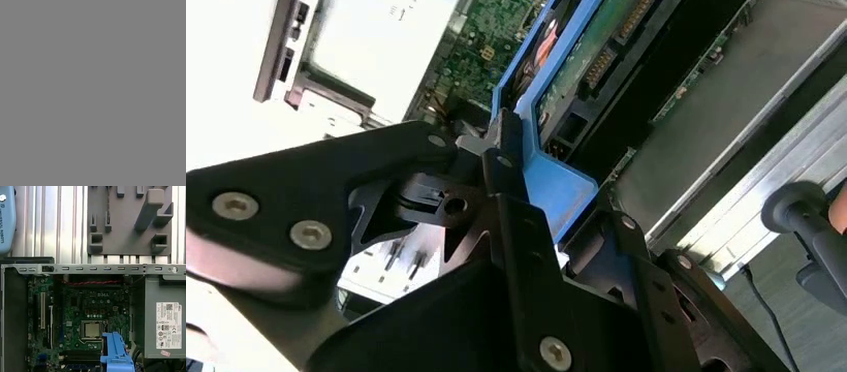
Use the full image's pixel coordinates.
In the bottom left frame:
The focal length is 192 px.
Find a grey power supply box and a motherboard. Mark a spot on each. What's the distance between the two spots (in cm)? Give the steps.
Grey power supply box: pixel (168, 317), depth ≈ 31.7 cm
Motherboard: pixel (88, 322), depth ≈ 45.5 cm
Difference in the image plane ≈ 14.7 cm
Depth difference = 45.5 - 31.7 = 13.8 cm
Total distance = √(difference in the image plane² + depth difference²) = √(14.7² + 13.8²) = 20.2 cm
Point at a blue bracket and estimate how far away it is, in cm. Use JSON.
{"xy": [117, 361], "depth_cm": 14.5}
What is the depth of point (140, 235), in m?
0.467
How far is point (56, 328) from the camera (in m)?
0.402
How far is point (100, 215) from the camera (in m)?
0.463
